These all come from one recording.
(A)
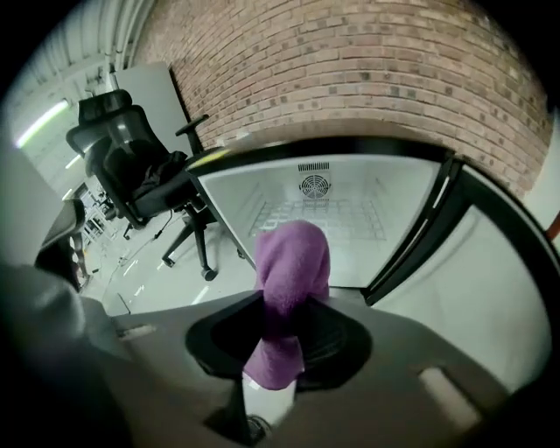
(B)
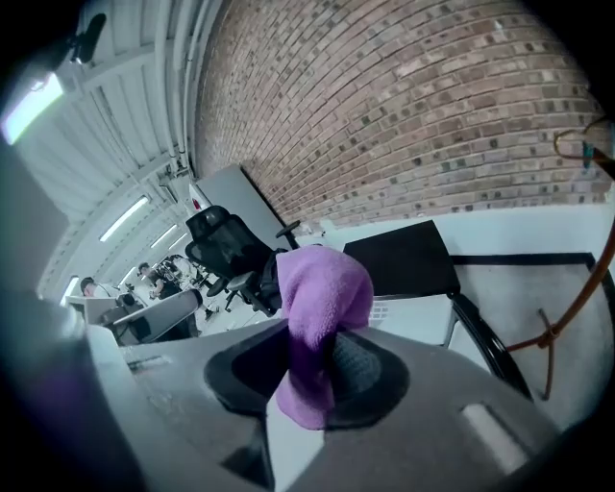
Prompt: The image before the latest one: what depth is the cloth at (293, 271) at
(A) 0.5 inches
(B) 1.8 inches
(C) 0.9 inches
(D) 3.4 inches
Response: D

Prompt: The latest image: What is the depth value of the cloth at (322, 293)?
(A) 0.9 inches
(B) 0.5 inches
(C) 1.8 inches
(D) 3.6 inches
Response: D

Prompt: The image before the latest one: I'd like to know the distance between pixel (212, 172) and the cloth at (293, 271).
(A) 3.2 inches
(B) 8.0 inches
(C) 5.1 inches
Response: B

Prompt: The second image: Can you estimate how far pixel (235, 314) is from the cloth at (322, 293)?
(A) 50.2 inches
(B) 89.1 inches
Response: B

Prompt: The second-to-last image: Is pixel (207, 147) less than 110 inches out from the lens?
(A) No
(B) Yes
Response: B

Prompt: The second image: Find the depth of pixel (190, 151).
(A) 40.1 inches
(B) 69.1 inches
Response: B

